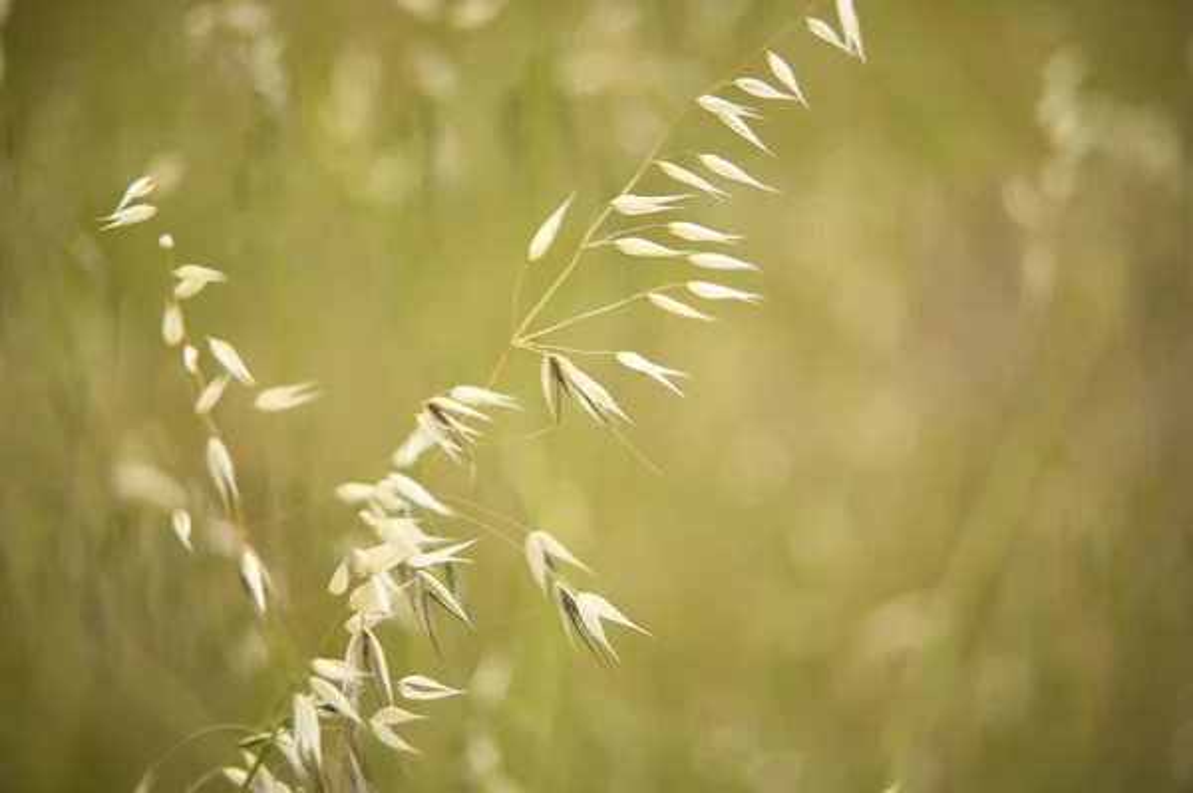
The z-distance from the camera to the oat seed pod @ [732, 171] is 0.30 metres.
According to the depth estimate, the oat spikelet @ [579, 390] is 0.28 metres from the camera.
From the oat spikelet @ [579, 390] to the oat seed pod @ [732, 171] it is 0.07 metres.
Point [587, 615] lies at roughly 0.27 metres from the camera.
